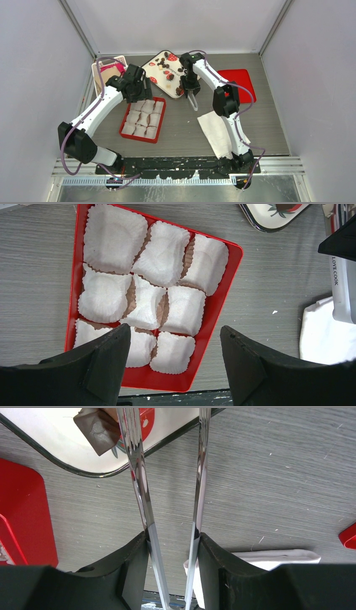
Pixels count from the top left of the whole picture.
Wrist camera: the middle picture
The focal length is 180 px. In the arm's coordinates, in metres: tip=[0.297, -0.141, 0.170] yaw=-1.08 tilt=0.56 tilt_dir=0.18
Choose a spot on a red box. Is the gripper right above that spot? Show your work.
Red box: pixel (218, 309)
Spot straight below the gripper: (159, 288)
Gap right in the image ≈ 0.081 m
Gap up in the image ≈ -0.026 m
Image right, in the arm's axes = (cos(yaw), sin(yaw)) = (cos(-1.08), sin(-1.08)) = (0.471, -0.882)
Image up, in the arm's axes = (-sin(yaw), cos(yaw)) = (0.882, 0.471)
Move = gap right × image right + gap up × image up = 0.081 × (0.471, -0.882) + (-0.026) × (0.882, 0.471) = (0.015, -0.084) m
Target = tip + move = (0.297, -0.141) + (0.015, -0.084) = (0.312, -0.225) m
Distance to move = √(0.015² + (-0.084)²) = 0.085 m
Lined up (within 0.02 m)? 0.085 ≥ 0.02, so no
